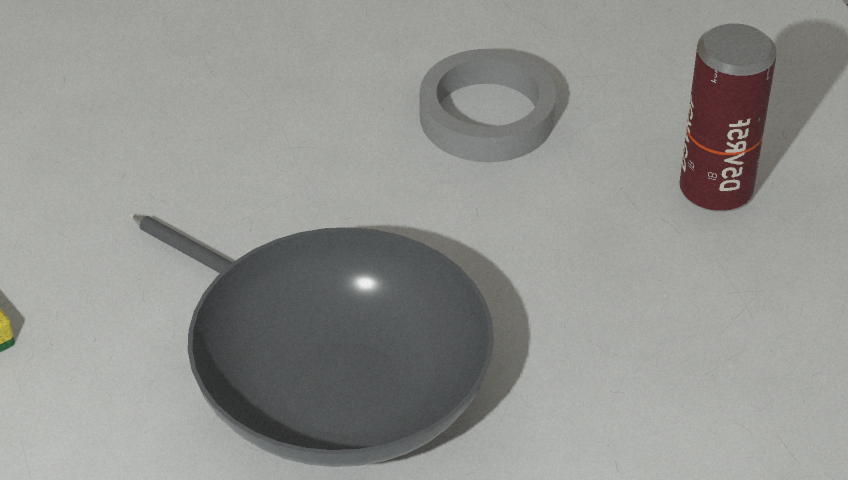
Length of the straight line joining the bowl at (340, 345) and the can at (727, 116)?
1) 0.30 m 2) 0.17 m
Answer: 1)
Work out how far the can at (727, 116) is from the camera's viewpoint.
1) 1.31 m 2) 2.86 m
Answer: 1)
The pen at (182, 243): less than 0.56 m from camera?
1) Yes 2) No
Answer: 2)
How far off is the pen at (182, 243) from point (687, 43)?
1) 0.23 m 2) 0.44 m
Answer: 2)
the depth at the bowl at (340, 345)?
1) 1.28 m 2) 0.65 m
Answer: 1)
